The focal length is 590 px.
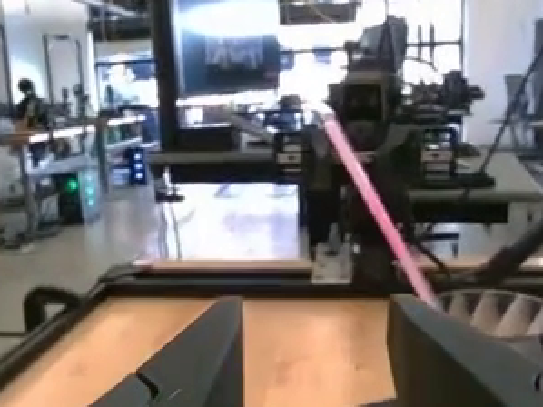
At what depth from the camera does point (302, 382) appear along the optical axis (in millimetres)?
541

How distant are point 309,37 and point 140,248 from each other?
2.16 metres

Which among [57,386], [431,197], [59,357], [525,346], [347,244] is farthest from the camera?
[431,197]

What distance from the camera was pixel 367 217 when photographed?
74.9cm

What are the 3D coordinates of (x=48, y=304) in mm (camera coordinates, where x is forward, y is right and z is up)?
(734, -283, -128)

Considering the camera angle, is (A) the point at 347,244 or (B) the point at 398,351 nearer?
(B) the point at 398,351

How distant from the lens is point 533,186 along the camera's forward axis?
42.12 inches

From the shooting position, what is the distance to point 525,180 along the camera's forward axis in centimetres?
110.6

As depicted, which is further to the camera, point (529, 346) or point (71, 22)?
point (71, 22)

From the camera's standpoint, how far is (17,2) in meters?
5.15

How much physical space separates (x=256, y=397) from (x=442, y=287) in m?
0.32

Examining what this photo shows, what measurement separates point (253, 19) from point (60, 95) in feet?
13.54

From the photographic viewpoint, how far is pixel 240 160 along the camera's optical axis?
46.33 inches

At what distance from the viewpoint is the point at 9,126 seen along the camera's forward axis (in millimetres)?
4440

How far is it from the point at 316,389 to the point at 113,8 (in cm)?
527.4

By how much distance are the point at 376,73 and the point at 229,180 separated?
63.1cm

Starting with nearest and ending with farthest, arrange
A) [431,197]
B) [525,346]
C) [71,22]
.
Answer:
1. [525,346]
2. [431,197]
3. [71,22]

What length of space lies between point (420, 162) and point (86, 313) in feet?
1.45

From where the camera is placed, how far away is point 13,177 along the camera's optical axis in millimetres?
4557

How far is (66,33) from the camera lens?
5261 mm

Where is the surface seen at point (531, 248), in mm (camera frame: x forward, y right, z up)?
(717, 314, -54)

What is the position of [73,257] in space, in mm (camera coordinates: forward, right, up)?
(4083, -1390, -376)

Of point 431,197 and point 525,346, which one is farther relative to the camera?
point 431,197
